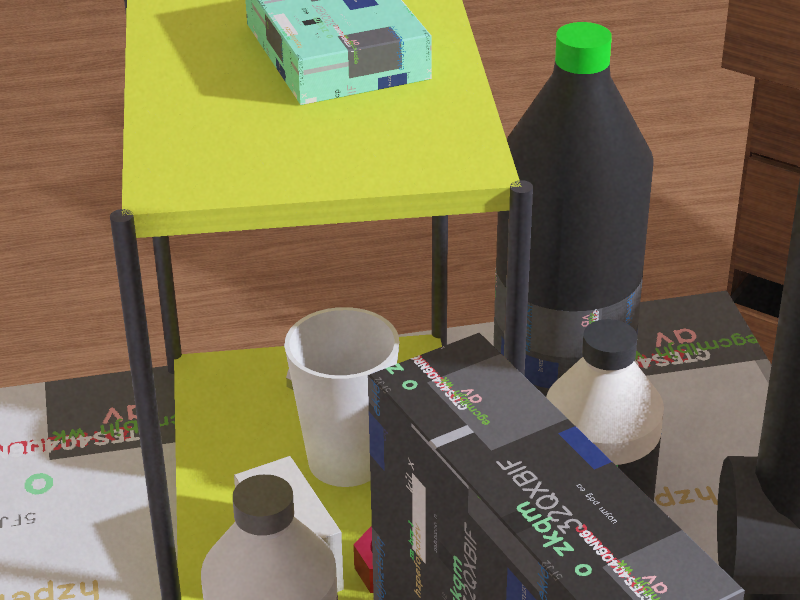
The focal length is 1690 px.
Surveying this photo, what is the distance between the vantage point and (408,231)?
9.030 ft

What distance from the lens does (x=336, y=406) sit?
1021 millimetres

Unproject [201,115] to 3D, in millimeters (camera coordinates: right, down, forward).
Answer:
(-100, -93, 850)

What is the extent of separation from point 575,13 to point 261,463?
2.40m

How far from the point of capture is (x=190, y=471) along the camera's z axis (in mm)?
1084

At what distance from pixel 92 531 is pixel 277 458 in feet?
0.41

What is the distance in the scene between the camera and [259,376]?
3.805 ft

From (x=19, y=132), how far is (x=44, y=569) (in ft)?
6.82

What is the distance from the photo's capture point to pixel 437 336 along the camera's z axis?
1191mm

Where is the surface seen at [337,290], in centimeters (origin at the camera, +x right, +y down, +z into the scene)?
(-9.7, -1.5, 262.6)

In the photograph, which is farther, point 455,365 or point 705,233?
point 705,233

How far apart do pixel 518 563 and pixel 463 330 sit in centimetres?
57.1

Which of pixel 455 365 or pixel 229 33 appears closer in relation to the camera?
pixel 455 365

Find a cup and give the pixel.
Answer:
[338, 397]

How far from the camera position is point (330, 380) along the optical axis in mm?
1006

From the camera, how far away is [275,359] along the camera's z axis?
3.853 feet

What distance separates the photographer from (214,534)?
1.04 m
